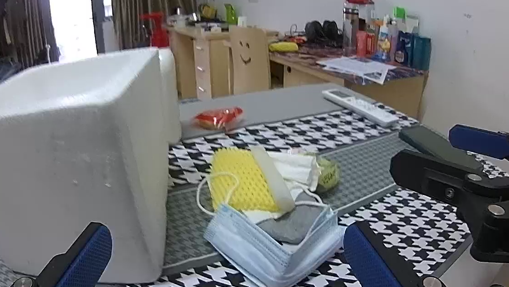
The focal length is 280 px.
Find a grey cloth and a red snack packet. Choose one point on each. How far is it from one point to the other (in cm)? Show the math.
Grey cloth: pixel (292, 227), depth ≈ 25.1 cm
Red snack packet: pixel (218, 117), depth ≈ 46.9 cm
Gap across the image ≈ 14.2 cm
Depth gap = 46.9 - 25.1 = 21.8 cm
Distance = √(gap across the image² + depth gap²) = √(14.2² + 21.8²) = 26.0 cm
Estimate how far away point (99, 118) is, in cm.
13.9
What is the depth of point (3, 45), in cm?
262.1
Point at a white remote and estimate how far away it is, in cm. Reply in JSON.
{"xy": [378, 115], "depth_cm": 47.4}
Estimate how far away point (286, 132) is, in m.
0.461
